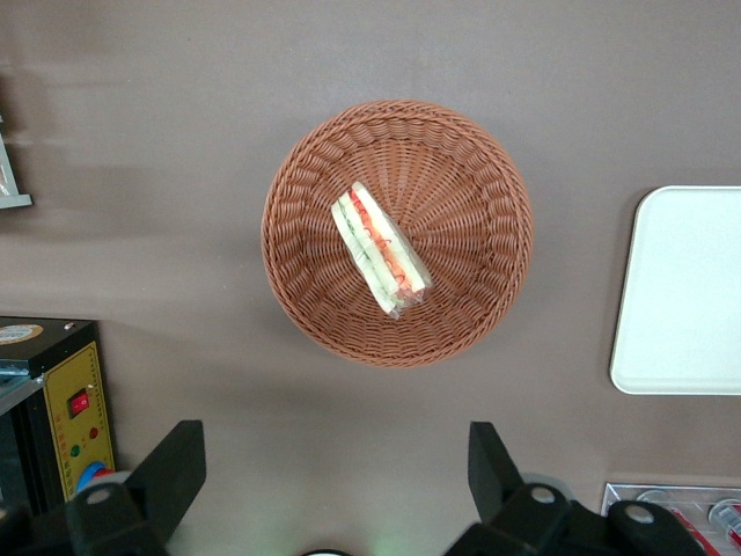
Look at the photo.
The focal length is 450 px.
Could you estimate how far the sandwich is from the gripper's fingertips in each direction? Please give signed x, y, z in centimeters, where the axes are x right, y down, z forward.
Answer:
[2.0, -8.5, 28.8]
